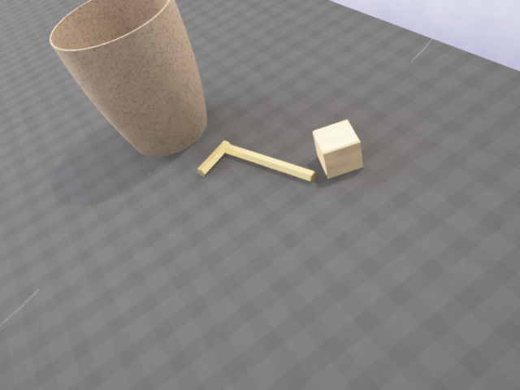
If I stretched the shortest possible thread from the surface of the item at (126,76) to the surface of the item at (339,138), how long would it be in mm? Approximately 96 mm
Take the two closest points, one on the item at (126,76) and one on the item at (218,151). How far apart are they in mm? Approximately 27 mm
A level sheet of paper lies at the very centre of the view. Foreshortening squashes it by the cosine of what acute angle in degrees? Approximately 44 degrees
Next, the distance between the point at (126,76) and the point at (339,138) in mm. Approximately 141 mm
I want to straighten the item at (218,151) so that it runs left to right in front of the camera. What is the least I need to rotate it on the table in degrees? Approximately 36 degrees
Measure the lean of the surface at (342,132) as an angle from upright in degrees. Approximately 90 degrees
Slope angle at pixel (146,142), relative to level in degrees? Approximately 79 degrees
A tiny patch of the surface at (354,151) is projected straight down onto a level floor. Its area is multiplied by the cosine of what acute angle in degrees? Approximately 90 degrees
